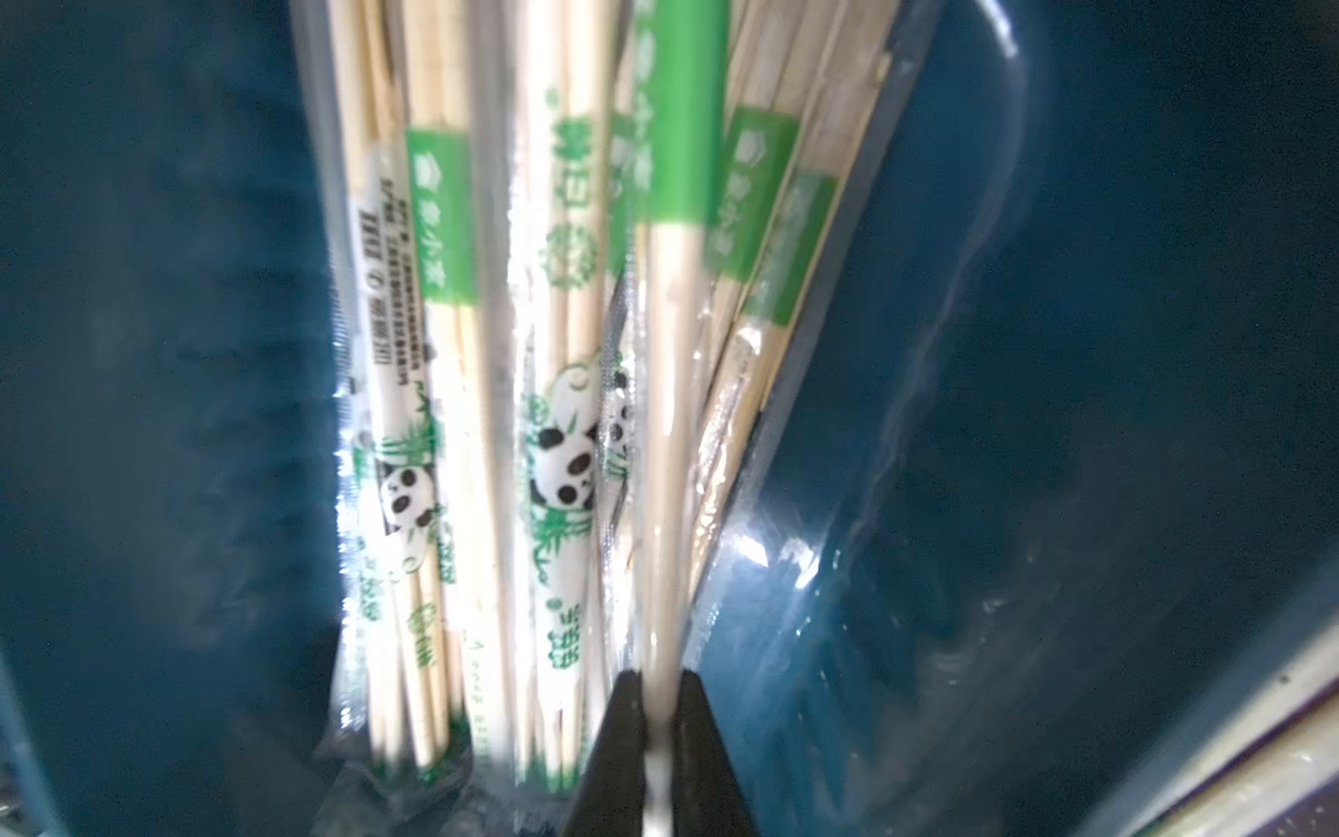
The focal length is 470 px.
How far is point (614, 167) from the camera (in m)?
0.080
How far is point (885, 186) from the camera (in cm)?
9.1
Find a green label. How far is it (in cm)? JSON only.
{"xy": [439, 152], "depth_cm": 7.9}
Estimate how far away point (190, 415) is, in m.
0.094
